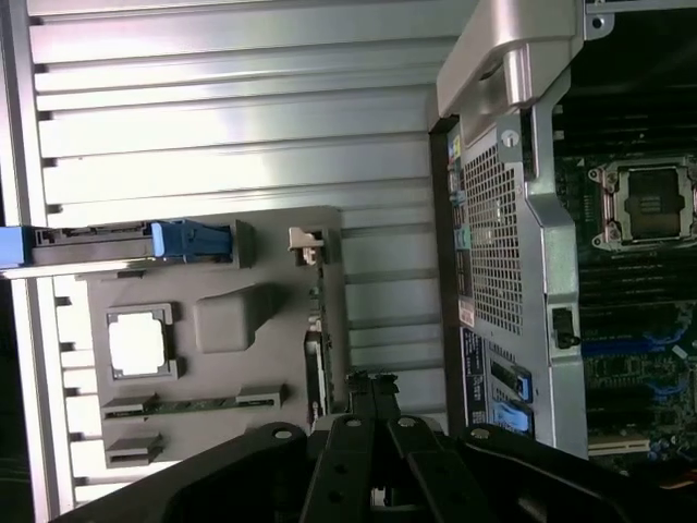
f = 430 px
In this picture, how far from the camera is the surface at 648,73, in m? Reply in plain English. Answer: The depth of the surface at 648,73 is 0.313 metres.
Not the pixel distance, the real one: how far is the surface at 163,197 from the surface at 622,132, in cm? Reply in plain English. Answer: Measured point to point, the surface at 163,197 and the surface at 622,132 are 38.8 centimetres apart.
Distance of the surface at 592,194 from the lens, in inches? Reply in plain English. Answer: Along the camera's viewing axis, the surface at 592,194 is 13.8 inches out.
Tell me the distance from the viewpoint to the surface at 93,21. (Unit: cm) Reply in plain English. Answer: The surface at 93,21 is at a depth of 36.2 centimetres.
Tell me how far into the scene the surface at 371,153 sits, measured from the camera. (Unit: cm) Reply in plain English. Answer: The surface at 371,153 sits 36.4 centimetres from the camera.
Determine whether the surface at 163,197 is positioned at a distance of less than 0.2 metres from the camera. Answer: No
